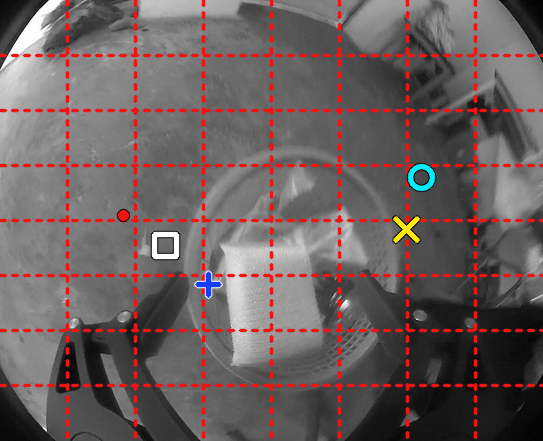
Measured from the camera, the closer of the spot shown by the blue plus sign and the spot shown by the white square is the spot shown by the blue plus sign.
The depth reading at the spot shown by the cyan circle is 78.7 cm.
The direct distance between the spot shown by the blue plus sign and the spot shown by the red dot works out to 25.8 cm.
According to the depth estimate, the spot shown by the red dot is 30.7 cm from the camera.
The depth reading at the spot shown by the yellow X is 62.9 cm.
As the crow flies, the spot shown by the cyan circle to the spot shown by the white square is 102.4 cm.
